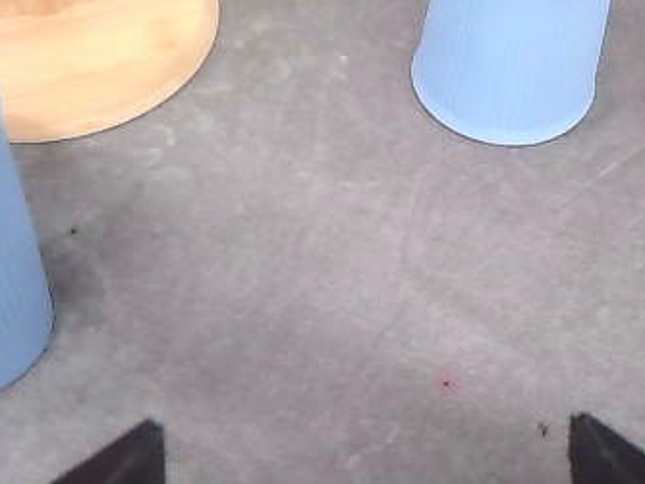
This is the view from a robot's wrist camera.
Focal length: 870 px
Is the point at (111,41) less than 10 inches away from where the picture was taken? no
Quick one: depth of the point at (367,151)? ~14.6 inches
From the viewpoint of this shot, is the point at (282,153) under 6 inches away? no
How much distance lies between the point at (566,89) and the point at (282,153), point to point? ~4.8 inches
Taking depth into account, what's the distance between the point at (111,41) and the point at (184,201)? ~3.5 inches
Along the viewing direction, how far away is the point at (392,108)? ~15.2 inches
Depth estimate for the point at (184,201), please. ~14.1 inches
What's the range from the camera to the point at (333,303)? ~13.0 inches
